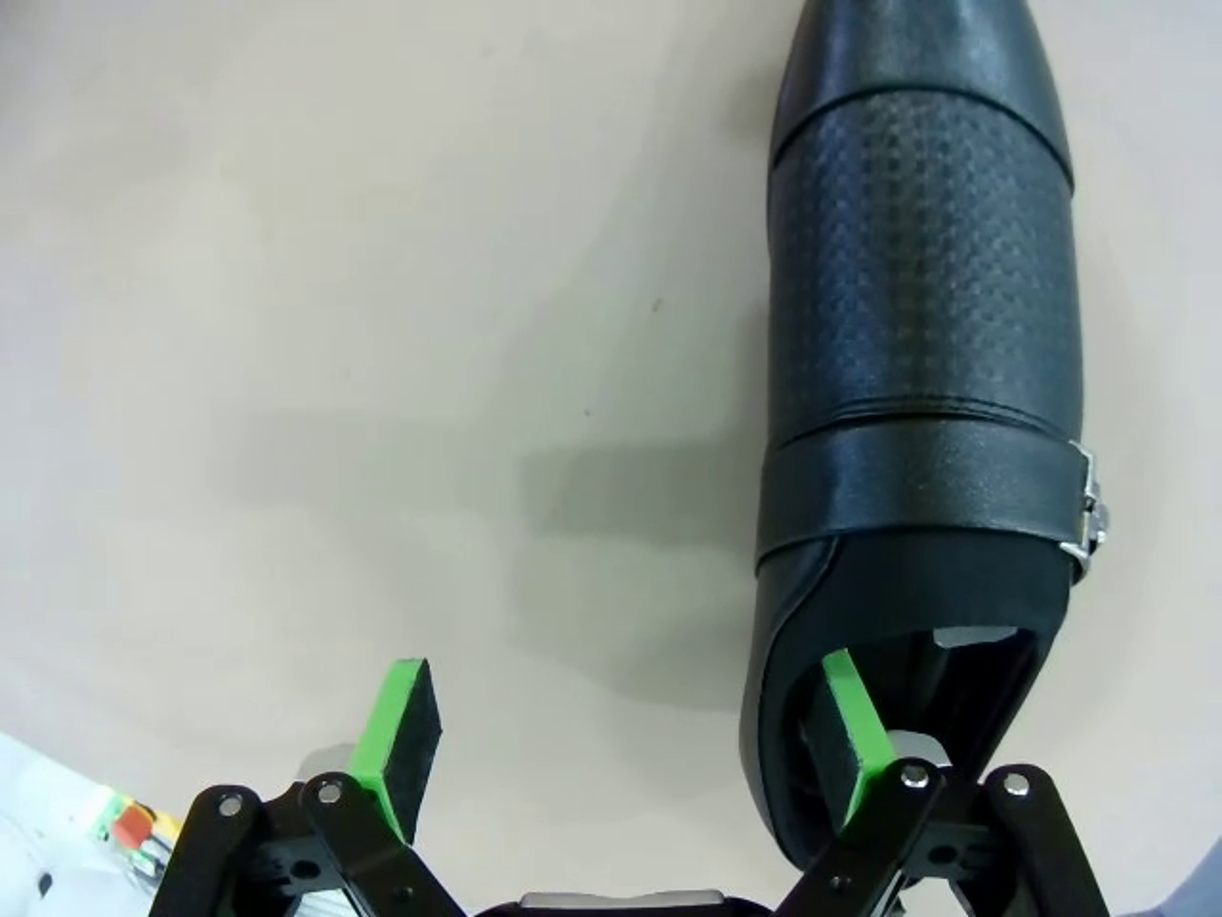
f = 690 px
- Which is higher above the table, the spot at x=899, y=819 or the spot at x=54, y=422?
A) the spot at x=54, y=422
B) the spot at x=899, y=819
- B
